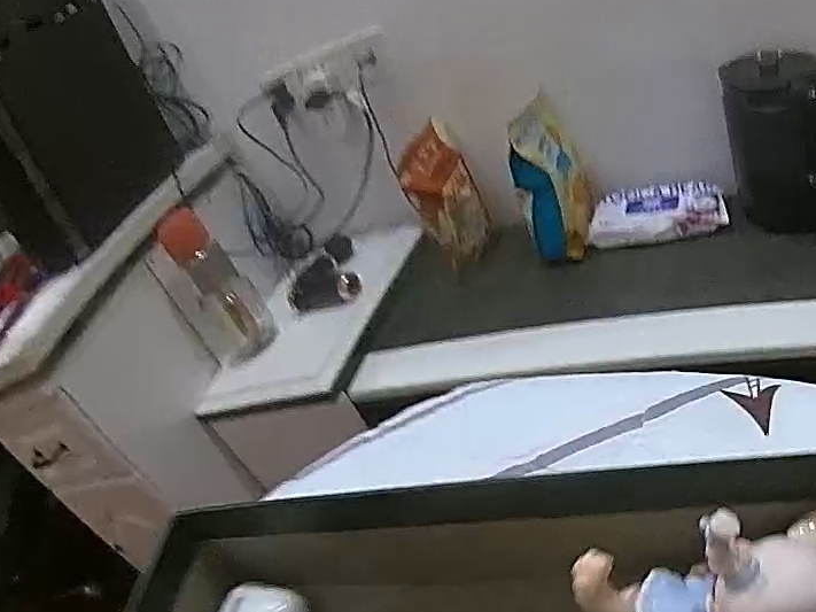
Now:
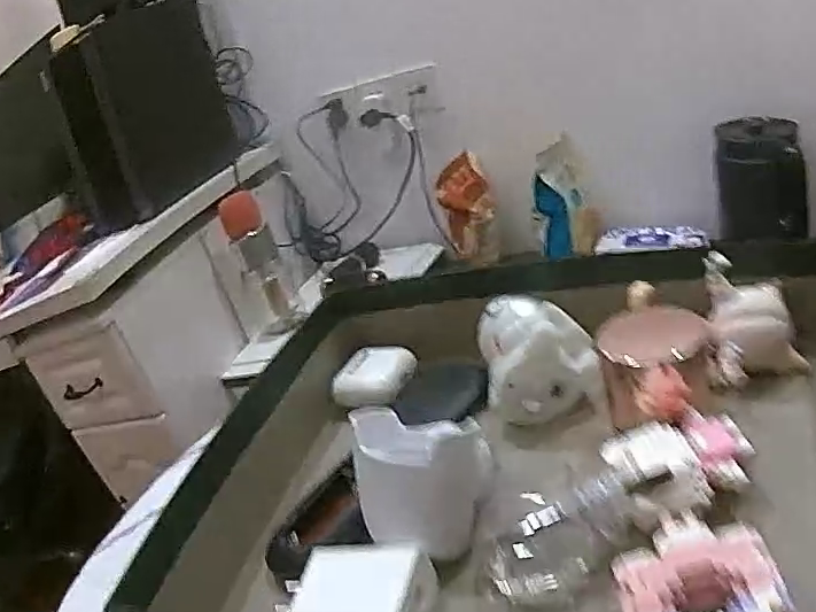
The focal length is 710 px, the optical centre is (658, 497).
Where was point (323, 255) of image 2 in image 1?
[293, 252]
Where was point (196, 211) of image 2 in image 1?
[134, 245]
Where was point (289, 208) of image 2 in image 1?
[248, 206]
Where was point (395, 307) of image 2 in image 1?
[258, 537]
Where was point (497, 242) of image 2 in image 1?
[480, 219]
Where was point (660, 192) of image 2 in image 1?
[662, 145]
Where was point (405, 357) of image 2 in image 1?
[287, 610]
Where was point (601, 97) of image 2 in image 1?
[580, 42]
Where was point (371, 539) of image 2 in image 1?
out of view
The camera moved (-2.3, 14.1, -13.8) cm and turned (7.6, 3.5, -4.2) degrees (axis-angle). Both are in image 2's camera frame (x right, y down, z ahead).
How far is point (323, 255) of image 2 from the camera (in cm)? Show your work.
Match in image 1: (293, 252)
Lens distortion: too large to triangulate
Depth by eye ~ 123.6 cm
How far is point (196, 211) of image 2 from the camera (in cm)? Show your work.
Match in image 1: (134, 245)
Lens distortion: too large to triangulate
Depth by eye ~ 92.6 cm
